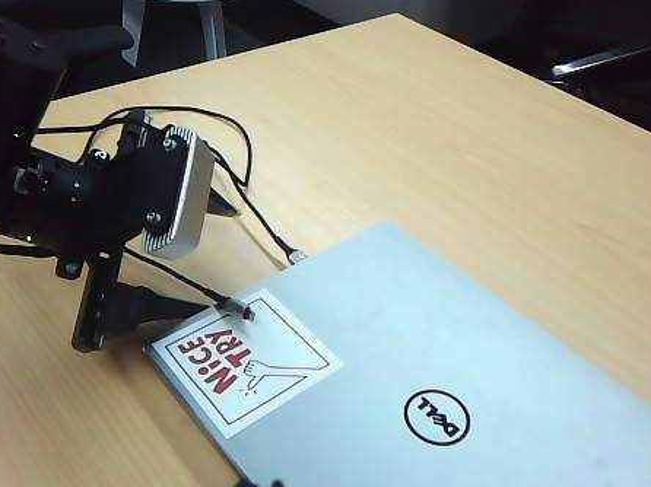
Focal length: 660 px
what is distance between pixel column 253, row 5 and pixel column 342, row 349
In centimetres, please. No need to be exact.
~258 cm
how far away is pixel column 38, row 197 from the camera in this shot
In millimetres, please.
Its depth is about 387 mm.
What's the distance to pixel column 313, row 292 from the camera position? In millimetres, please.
The depth is 477 mm.
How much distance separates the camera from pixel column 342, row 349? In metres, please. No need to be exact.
Roughly 0.44 m.
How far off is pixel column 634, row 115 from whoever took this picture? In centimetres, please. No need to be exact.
I'd say 213 cm.
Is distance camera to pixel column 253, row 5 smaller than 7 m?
Yes
